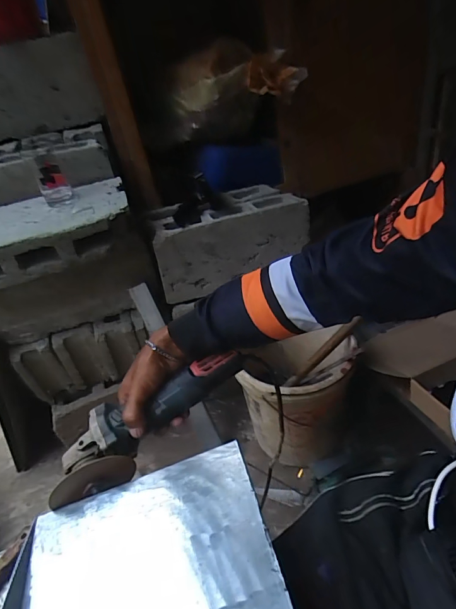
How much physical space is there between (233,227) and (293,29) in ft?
1.755

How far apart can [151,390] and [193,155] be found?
88.3 cm

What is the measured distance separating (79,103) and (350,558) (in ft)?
3.444

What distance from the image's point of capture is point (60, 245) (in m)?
0.772

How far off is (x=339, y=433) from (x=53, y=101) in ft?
3.604

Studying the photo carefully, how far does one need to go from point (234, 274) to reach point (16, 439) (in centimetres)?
77.3

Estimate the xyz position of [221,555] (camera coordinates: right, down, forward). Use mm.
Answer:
(-6, 253, 393)

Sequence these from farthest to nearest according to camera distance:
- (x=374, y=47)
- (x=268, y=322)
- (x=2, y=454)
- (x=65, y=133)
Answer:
(x=2, y=454) > (x=374, y=47) > (x=65, y=133) > (x=268, y=322)

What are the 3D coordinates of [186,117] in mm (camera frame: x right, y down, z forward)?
(-111, -503, 987)

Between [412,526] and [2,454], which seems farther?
[2,454]

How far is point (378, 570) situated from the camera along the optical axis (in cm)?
35.7

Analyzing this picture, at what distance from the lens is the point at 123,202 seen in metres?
0.796

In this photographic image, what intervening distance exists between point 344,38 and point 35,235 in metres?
0.971

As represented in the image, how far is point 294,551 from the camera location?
1.249ft

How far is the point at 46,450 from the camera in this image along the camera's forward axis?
1.153 meters

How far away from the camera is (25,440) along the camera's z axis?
3.646 ft

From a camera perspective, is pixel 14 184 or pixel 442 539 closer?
pixel 442 539

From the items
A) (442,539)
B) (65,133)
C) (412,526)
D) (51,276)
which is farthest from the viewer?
(65,133)

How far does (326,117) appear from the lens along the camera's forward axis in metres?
1.106

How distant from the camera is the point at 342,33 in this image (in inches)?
39.29

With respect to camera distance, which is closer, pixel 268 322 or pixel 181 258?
pixel 268 322

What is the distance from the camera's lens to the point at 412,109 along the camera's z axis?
1.159 m

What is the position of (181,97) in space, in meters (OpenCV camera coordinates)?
(-0.121, -0.542, 0.959)
